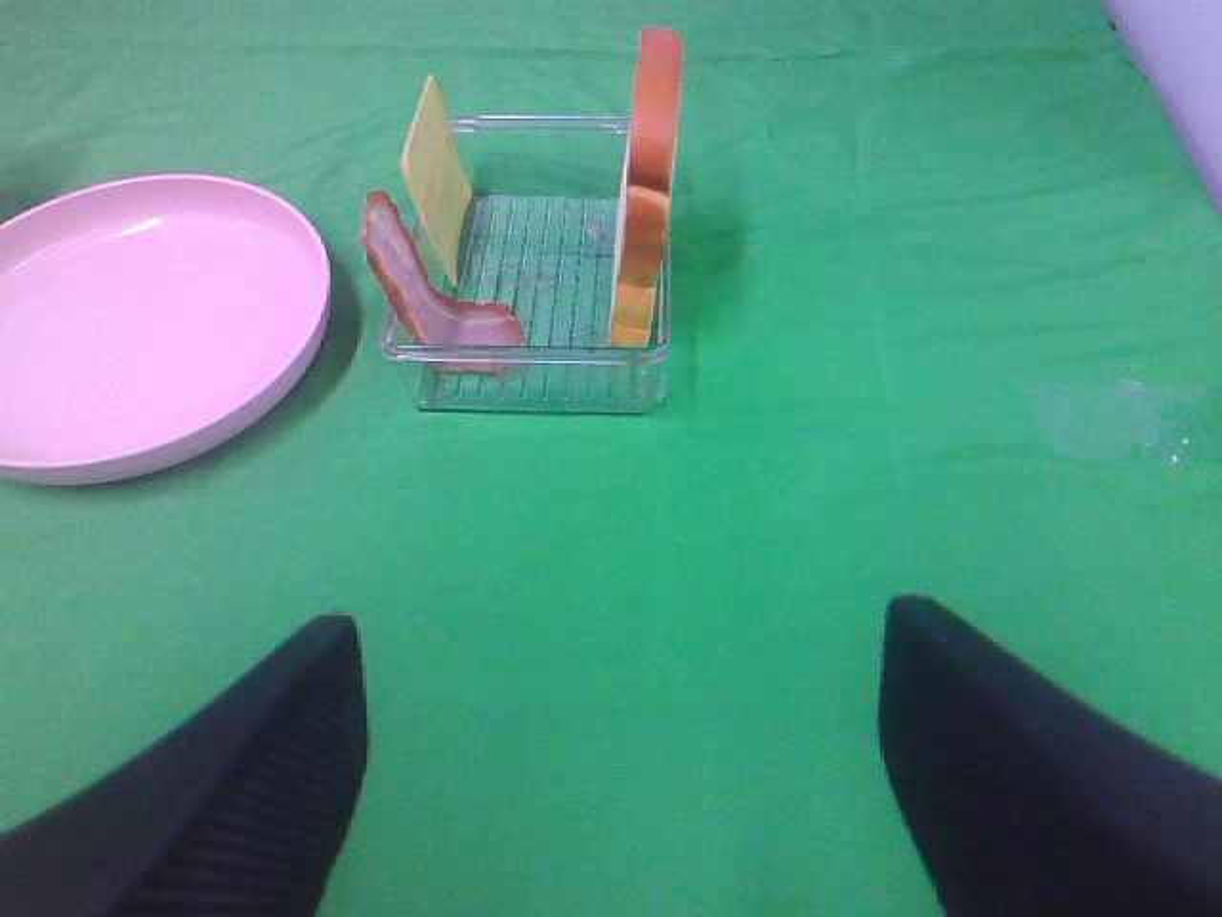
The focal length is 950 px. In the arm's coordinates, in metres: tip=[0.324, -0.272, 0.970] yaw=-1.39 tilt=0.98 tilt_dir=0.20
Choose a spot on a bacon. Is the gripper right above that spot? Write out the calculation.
Bacon: pixel (434, 316)
Where the gripper would land: below the picture
Error right in the picture: about -0.088 m
Error up in the picture: about 0.284 m
Picture right, in the arm's axes = (cos(yaw), sin(yaw)) = (cos(-1.39), sin(-1.39)) = (0.180, -0.984)
Picture up, in the arm's axes = (-sin(yaw), cos(yaw)) = (0.984, 0.180)
Move = error right * picture right + error up * picture up = -0.088 * (0.180, -0.984) + 0.284 * (0.984, 0.180) = (0.264, 0.138) m
New position = tip + move = (0.324, -0.272) + (0.264, 0.138) = (0.588, -0.134) m
Length of the move = sqrt(0.264^2 + 0.138^2) = 0.298 m
Lined up (within 0.02 m)? 0.298 >= 0.02, so no
